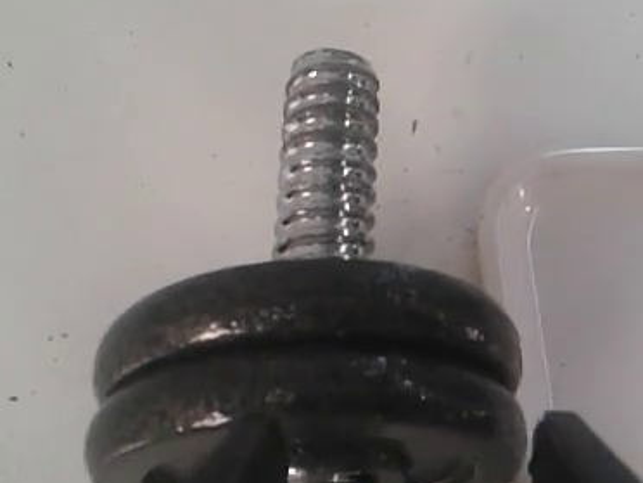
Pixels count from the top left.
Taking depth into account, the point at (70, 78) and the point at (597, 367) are 7.1 in apart.
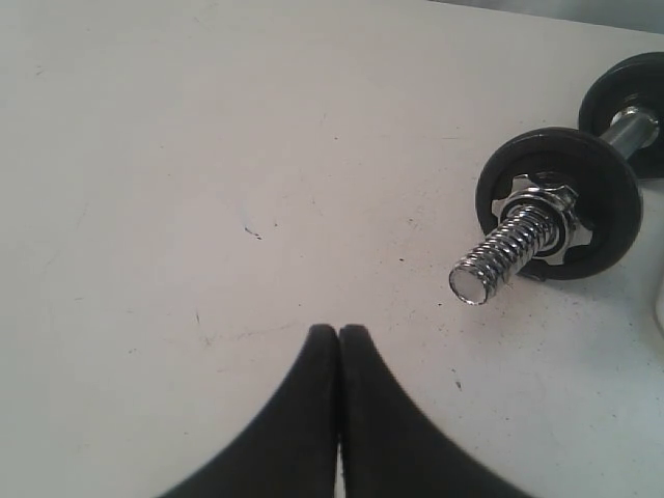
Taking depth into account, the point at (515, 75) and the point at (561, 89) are 1.8 in apart.
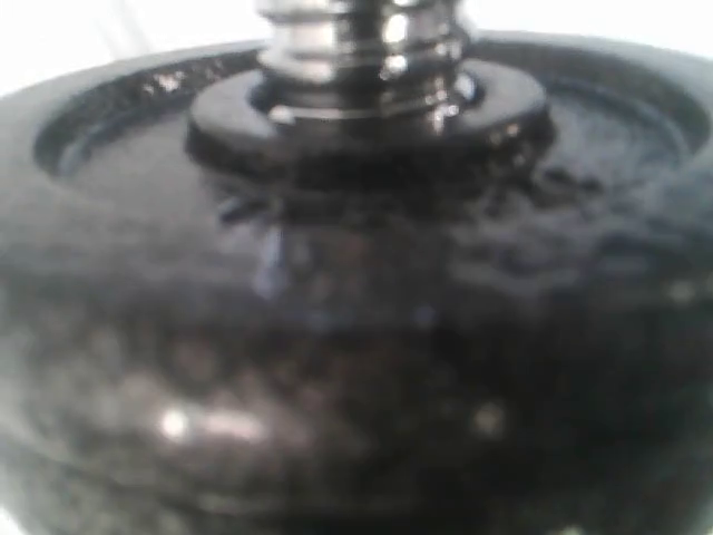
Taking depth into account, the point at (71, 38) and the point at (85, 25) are 0.4 in apart.
